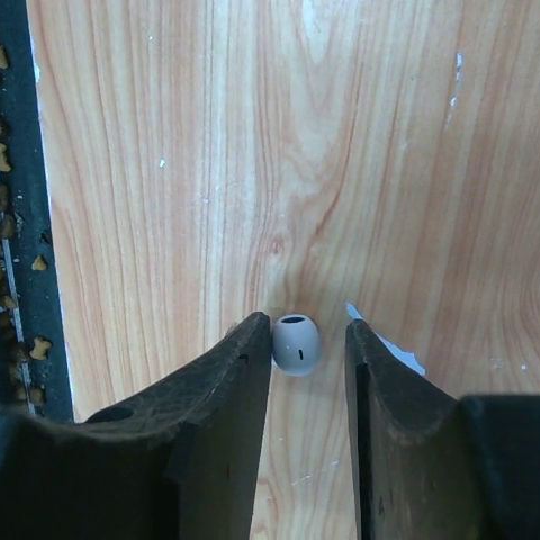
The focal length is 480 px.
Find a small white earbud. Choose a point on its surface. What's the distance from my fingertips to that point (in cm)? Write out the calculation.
Where the fingertips would meet: pixel (306, 325), depth ≈ 14.9 cm
Small white earbud: pixel (296, 338), depth ≈ 15.1 cm
Ahead = object depth - fingertip depth = 15.1 - 14.9 = 0.2 cm
Right of the fingertips ≈ -0.3 cm
Down from the fingertips ≈ 0.4 cm
Total distance = √(ahead² + right² + down²) = √(0.2² + (-0.3)² + 0.4²) = 0.5 cm
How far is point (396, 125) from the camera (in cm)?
12.9
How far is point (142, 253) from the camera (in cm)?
15.3
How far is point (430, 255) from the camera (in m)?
0.140
